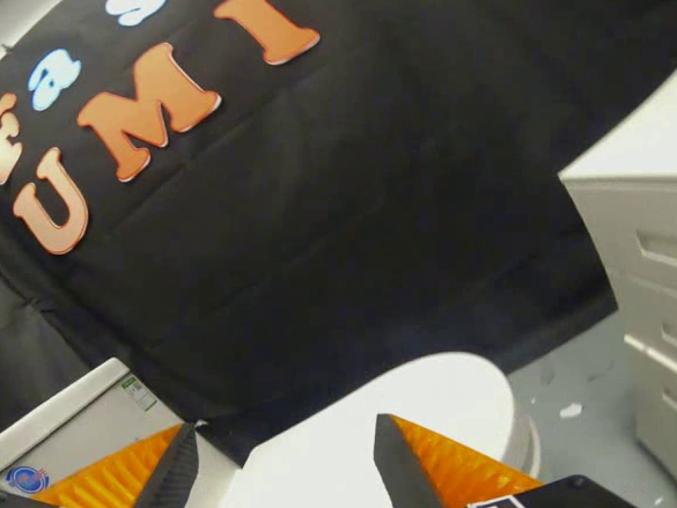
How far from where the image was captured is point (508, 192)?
103.5 centimetres

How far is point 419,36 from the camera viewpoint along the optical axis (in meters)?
0.901

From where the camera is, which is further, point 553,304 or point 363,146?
point 553,304

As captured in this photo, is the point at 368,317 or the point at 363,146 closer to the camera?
the point at 363,146

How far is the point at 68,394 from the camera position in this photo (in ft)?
1.340

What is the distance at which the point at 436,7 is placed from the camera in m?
0.860

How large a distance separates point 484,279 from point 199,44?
119.3 cm

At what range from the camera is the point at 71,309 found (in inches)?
45.26

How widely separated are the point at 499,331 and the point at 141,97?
143.9 cm

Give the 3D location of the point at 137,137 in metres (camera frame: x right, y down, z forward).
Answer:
(-0.603, -0.428, 1.000)

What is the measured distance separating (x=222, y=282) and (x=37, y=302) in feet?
2.595

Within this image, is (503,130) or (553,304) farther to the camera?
(553,304)

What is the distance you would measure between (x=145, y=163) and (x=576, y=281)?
1.468 meters

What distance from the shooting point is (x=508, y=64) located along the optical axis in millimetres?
897

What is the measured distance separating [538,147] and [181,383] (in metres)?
1.518

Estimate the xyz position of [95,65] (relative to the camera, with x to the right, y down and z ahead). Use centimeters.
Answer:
(-77.3, -75.5, 92.7)

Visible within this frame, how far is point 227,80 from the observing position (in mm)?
958

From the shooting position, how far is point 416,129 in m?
0.992

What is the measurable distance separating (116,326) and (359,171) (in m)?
1.049

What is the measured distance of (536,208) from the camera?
1043mm

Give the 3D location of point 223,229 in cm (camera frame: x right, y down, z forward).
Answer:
(-33.6, -8.5, 108.3)
